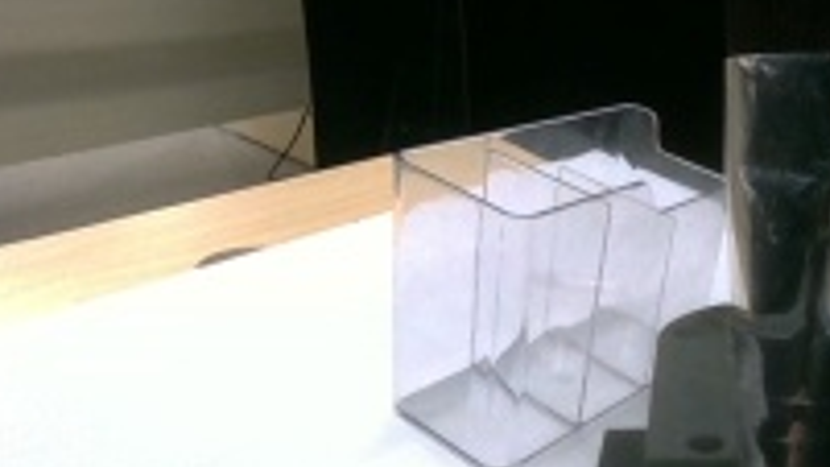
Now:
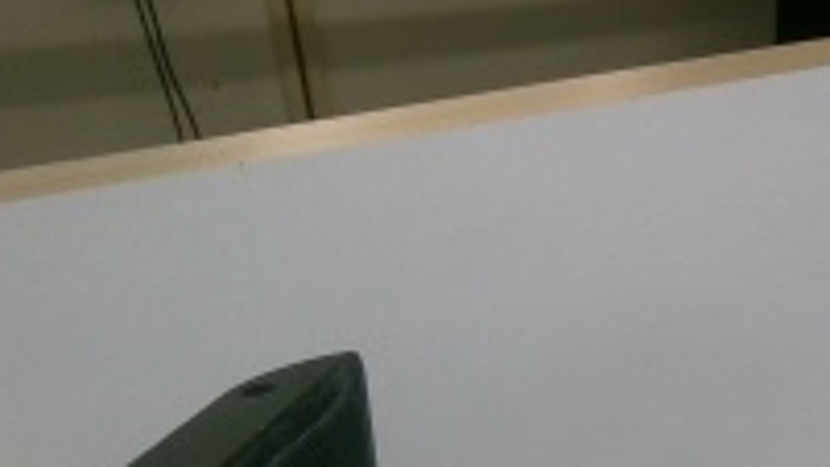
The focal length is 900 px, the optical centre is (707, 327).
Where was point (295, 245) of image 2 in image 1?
out of view
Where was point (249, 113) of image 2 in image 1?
out of view
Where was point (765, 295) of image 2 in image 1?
out of view
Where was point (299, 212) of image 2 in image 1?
out of view
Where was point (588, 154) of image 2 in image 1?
out of view
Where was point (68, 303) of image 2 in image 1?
out of view
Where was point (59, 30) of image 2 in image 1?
out of view
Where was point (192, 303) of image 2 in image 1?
out of view
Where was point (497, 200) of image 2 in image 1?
out of view
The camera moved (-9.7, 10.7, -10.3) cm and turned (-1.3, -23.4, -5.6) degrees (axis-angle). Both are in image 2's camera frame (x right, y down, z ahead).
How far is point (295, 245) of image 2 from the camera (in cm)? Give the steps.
Same point in image 1: out of view, so can't triangulate
Estimated depth ≈ 34.2 cm
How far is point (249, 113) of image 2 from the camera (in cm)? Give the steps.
Same point in image 1: out of view, so can't triangulate
Estimated depth ≈ 141.5 cm
